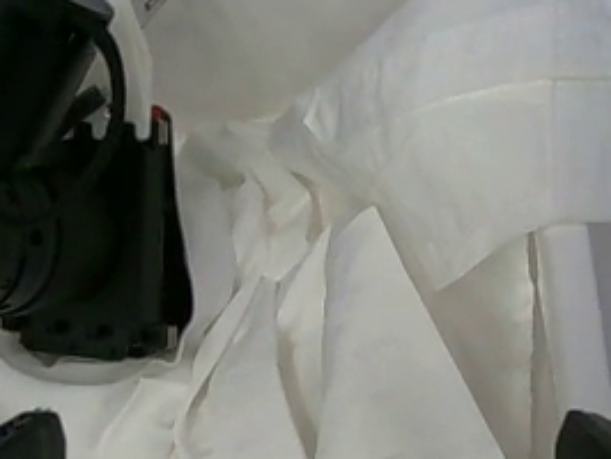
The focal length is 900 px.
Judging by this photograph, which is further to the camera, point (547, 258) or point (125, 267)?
point (125, 267)

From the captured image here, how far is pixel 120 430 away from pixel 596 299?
190 millimetres

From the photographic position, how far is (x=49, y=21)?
0.243 meters

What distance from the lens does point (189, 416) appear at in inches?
14.36

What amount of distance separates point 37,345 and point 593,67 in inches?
8.83

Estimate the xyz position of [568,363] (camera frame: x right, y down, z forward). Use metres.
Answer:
(0.074, 0.038, 0.249)

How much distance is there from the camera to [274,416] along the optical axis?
1.161ft

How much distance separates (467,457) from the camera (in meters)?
0.280

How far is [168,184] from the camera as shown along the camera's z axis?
1.176 feet

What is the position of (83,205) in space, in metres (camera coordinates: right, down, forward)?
(-0.078, -0.008, 0.318)

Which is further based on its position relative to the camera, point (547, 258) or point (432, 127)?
point (432, 127)

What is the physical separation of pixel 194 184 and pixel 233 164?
3.1 centimetres

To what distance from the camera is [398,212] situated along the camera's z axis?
0.326 meters

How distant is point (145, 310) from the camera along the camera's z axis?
33.8 centimetres

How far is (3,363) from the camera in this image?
363 mm

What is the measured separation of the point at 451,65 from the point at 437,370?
0.102 m

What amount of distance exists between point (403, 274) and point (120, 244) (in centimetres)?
10.5

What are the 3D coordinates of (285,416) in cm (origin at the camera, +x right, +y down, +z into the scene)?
(-0.8, 7.5, 35.3)

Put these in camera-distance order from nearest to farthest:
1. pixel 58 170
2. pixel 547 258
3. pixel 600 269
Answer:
1. pixel 547 258
2. pixel 58 170
3. pixel 600 269

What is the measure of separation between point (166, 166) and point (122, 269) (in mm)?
46

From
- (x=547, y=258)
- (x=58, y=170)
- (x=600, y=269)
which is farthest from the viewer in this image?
(x=600, y=269)

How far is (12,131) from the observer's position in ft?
0.828
